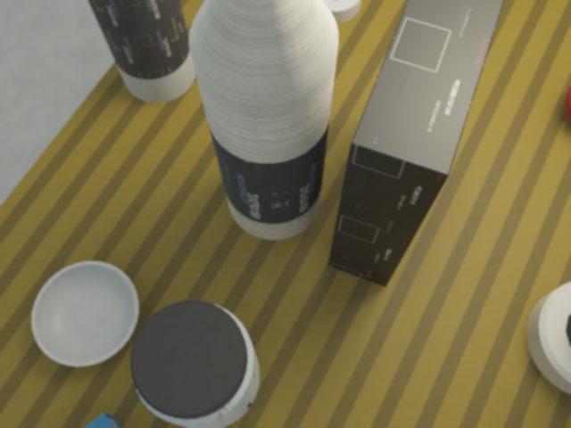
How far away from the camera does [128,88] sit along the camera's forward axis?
0.608 m

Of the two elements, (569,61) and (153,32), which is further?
(569,61)

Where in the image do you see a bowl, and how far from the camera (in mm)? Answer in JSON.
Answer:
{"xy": [85, 314], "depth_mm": 517}

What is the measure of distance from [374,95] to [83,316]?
1.084 feet

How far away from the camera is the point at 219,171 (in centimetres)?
57.3

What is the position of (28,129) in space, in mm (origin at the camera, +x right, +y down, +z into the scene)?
(-738, -242, 1688)

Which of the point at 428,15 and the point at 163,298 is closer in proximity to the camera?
the point at 428,15

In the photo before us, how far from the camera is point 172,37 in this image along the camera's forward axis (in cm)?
53.2

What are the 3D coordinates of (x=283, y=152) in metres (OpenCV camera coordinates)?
(-0.001, -0.041, 0.391)

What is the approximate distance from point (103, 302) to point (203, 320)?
0.518ft

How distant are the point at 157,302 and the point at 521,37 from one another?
18.34 inches

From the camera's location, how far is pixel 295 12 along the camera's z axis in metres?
0.306

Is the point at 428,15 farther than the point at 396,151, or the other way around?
the point at 428,15

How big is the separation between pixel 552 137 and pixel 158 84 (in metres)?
0.392

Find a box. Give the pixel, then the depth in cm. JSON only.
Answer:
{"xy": [409, 132], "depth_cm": 32.6}

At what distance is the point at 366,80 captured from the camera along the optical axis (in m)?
0.611

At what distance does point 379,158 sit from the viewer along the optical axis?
0.327 metres

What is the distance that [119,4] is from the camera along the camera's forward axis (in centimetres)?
47.2

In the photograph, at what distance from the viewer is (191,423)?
0.395 metres
